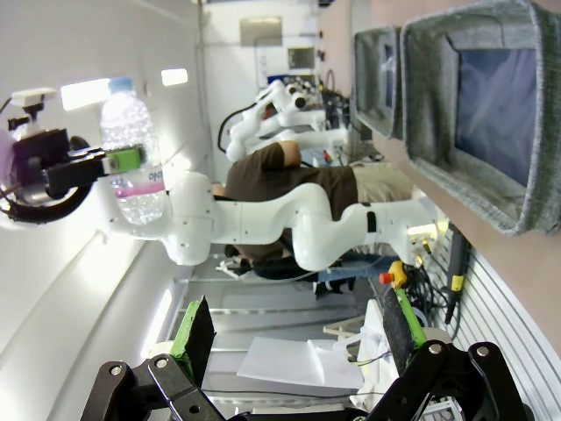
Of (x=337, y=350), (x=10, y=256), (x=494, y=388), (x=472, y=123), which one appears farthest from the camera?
(x=10, y=256)

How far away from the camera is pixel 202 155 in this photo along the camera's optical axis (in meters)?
5.382

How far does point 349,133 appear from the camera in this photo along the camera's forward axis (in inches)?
68.76

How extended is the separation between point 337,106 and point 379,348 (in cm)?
151.3

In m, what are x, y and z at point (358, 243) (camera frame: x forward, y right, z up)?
(0.828, 0.212, -0.064)

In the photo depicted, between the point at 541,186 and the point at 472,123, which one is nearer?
the point at 541,186

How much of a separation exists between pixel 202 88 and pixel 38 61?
420.9 cm

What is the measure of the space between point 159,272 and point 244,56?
4.199 metres

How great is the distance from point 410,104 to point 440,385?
0.454 m

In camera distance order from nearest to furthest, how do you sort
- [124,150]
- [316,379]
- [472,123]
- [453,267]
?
[124,150] < [472,123] < [453,267] < [316,379]

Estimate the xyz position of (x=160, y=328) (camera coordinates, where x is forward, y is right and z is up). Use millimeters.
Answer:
(3196, -1279, -1185)

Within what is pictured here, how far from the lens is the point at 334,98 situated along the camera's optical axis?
6.619 feet

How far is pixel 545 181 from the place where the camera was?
211mm

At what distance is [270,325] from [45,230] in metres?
2.749

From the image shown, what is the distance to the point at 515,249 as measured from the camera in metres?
0.316

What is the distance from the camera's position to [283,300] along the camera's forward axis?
13.139 feet

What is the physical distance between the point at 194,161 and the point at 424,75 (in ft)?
15.828

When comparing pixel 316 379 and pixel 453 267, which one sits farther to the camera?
pixel 316 379

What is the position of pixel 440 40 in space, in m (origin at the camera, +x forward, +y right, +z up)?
(0.396, 0.249, 0.274)

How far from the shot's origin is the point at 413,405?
7.0 centimetres

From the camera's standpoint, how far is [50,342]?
1.528m

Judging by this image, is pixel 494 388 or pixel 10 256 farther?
pixel 10 256

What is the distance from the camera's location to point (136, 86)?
9.632 feet
